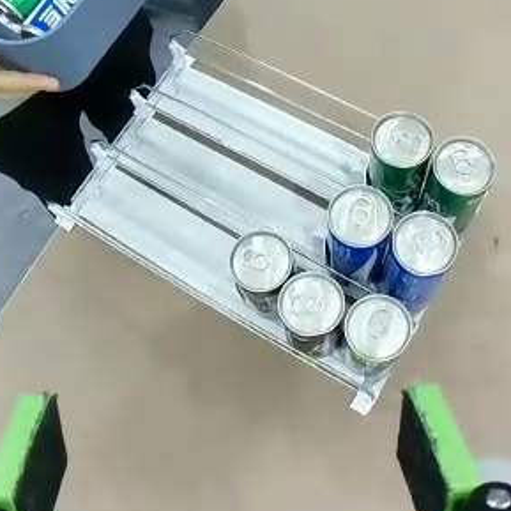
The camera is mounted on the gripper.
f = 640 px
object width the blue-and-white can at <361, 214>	46 millimetres
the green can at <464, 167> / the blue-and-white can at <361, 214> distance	94 millimetres
